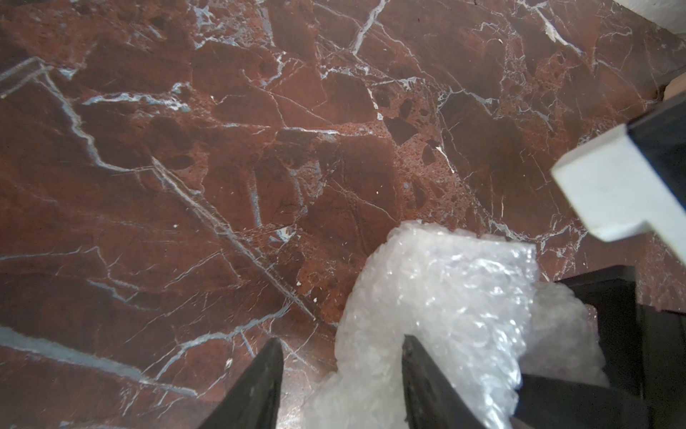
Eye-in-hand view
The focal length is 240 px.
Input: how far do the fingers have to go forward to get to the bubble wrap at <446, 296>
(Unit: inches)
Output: ~0.5 in
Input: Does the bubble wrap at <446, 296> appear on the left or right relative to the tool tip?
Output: right
